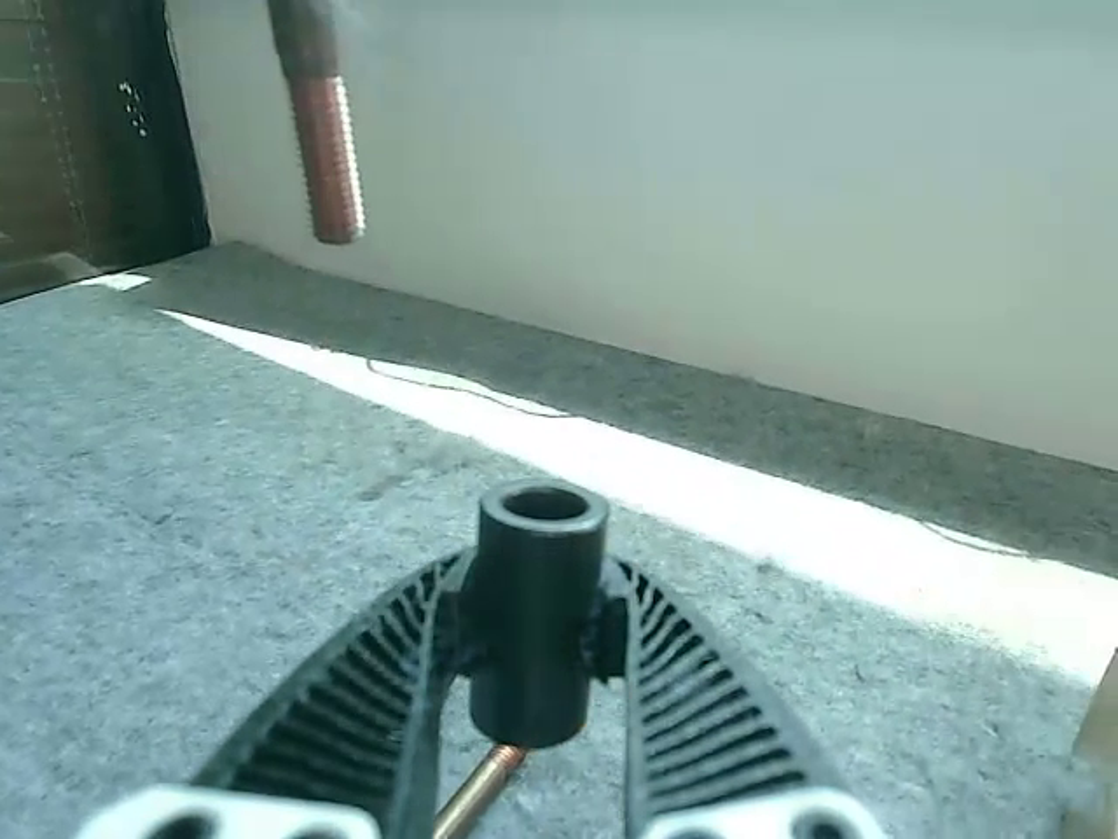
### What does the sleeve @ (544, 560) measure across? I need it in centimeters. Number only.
1.9

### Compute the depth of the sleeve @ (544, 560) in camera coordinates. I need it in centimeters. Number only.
10.9

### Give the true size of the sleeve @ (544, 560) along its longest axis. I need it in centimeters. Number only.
4.0

